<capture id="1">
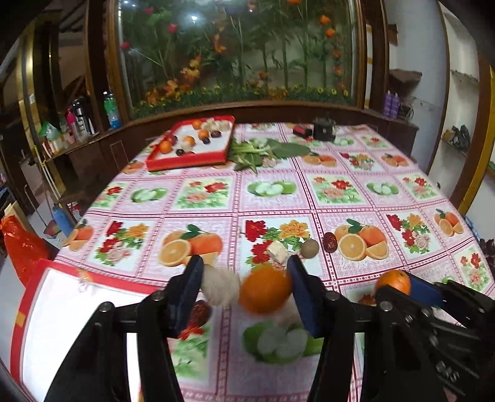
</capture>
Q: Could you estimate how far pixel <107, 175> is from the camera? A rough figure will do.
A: 1208 mm
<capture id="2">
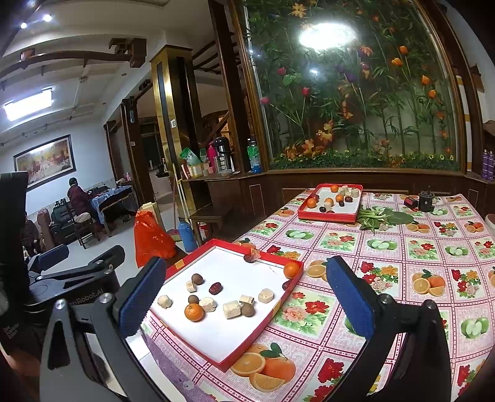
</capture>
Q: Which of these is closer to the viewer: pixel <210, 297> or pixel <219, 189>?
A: pixel <210, 297>
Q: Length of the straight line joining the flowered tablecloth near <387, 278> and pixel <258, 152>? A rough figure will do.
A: 1503 mm
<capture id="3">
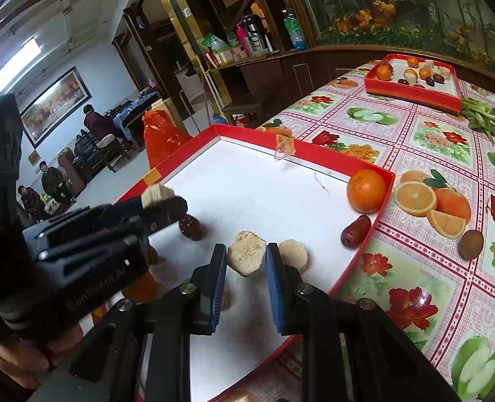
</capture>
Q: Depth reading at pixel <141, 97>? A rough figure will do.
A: 3095 mm
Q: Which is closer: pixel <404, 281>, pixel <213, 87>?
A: pixel <404, 281>
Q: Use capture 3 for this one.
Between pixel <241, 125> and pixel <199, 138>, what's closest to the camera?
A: pixel <199, 138>
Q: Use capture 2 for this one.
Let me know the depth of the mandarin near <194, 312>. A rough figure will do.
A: 276 mm
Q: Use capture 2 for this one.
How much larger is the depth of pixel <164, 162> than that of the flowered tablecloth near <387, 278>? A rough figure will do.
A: 4833 mm
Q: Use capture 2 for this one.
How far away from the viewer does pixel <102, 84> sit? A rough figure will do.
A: 2337 mm
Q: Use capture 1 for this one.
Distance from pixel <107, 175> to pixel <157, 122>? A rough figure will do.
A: 594 mm
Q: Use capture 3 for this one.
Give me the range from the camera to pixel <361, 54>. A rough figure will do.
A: 854 mm
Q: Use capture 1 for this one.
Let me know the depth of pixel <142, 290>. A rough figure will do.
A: 185 mm
